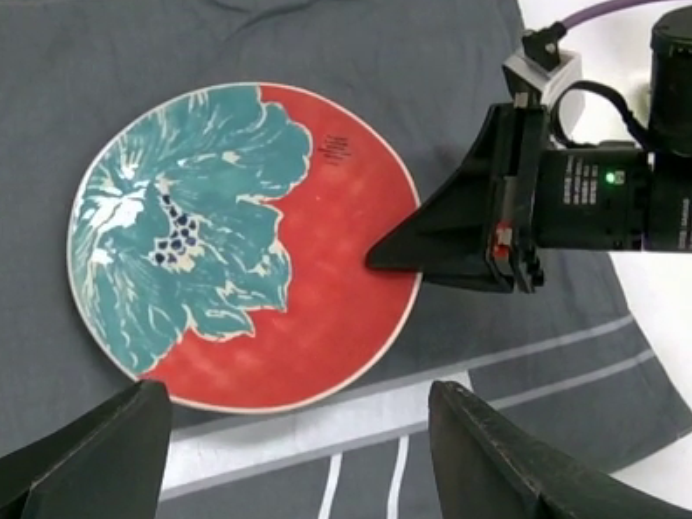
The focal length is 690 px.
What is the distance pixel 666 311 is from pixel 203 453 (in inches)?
14.90

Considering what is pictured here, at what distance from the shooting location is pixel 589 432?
0.481m

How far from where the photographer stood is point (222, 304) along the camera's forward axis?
421mm

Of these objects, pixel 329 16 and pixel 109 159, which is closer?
pixel 109 159

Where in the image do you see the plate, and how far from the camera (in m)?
(238, 249), 0.439 m

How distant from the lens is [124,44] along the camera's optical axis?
465mm

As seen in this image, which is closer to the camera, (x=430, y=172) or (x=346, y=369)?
(x=346, y=369)

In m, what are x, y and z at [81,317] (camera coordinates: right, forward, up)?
(-0.156, 0.394, -0.034)

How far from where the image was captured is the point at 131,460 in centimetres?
11.6

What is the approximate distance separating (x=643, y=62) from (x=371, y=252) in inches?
14.81

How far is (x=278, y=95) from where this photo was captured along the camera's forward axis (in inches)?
18.52

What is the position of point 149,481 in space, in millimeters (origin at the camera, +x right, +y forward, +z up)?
(-38, 128, -43)

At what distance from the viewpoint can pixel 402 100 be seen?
0.525 metres

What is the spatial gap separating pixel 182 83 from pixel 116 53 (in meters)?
0.047

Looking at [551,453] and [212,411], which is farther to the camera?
[212,411]

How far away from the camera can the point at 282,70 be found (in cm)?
49.8

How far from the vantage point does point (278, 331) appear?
42.6 centimetres

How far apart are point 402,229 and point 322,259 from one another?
2.59 inches
